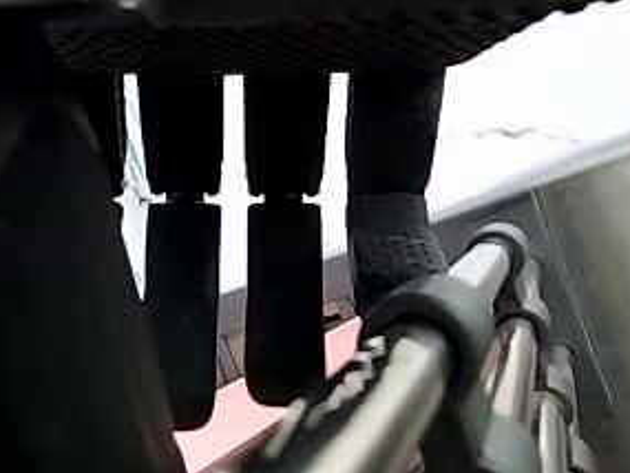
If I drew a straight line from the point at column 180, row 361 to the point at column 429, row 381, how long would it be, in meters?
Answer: 0.056 m
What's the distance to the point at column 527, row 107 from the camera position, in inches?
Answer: 16.2 in
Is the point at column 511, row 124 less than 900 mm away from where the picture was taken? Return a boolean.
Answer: true
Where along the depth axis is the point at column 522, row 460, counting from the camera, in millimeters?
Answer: 94 mm
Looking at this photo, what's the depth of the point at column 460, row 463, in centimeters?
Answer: 8.8 cm
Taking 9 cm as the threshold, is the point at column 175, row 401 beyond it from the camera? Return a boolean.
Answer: true
